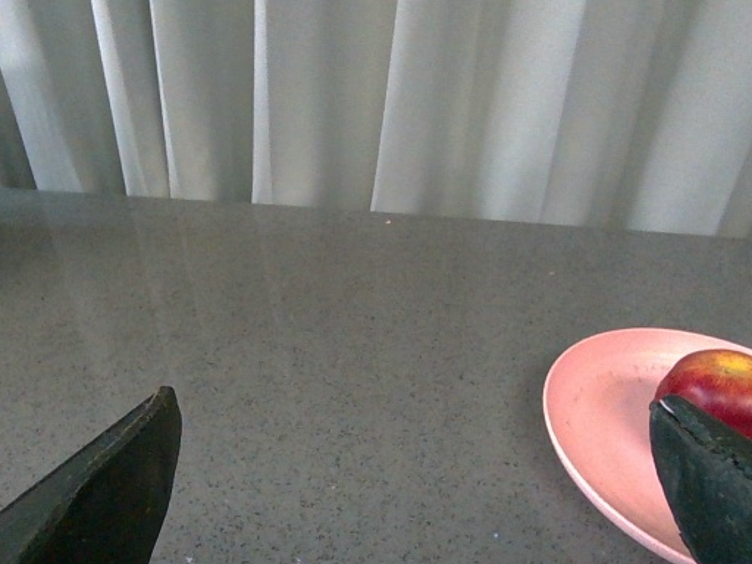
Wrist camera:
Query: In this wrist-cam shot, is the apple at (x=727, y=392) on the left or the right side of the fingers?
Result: Right
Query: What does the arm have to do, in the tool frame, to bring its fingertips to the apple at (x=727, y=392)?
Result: Right: 22.3 cm, down: 16.8 cm, forward: 20.4 cm
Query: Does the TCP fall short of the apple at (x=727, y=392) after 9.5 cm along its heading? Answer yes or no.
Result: Yes
